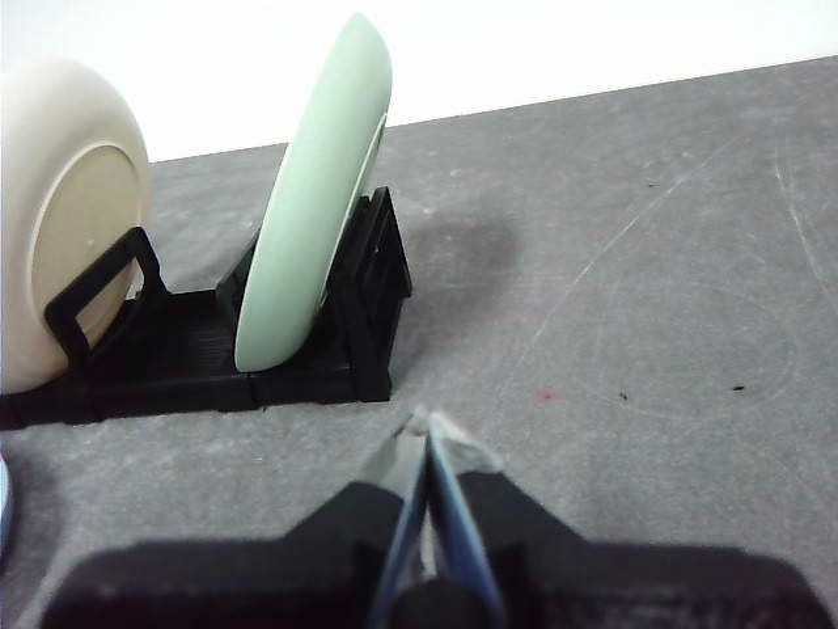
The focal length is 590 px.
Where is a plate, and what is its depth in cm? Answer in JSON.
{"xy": [330, 156], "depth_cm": 24.1}
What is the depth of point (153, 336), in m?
0.414
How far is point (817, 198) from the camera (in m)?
0.407
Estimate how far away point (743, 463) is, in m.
0.249
